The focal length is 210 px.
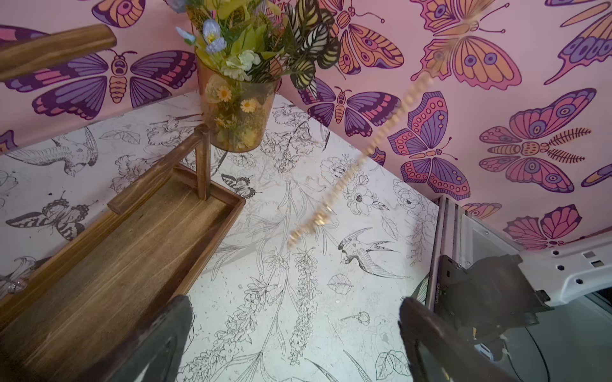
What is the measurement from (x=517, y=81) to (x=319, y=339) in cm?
59.6

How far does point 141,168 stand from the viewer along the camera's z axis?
1.309 ft

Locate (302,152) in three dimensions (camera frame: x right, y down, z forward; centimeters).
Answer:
(1.7, -8.5, 56.4)

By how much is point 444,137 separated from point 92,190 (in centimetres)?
75.2

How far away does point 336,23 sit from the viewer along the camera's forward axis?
1.825 feet

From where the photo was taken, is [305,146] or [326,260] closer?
[326,260]

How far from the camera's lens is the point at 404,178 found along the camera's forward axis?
26.28 inches

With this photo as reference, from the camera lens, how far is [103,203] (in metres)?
0.344

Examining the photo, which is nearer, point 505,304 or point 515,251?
point 505,304

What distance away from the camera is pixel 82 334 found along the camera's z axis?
0.816 feet

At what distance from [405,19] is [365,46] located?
0.317 feet

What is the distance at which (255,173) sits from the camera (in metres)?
0.475

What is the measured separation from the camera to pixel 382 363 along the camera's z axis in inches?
12.89

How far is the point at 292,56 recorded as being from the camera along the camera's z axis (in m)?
0.396

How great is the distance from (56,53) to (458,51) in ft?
2.073

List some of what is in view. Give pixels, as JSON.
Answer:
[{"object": "gold necklace", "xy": [374, 148]}]

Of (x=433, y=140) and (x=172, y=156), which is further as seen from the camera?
(x=433, y=140)

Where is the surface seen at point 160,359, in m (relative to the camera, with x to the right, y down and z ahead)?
(-0.047, 0.057, 0.075)
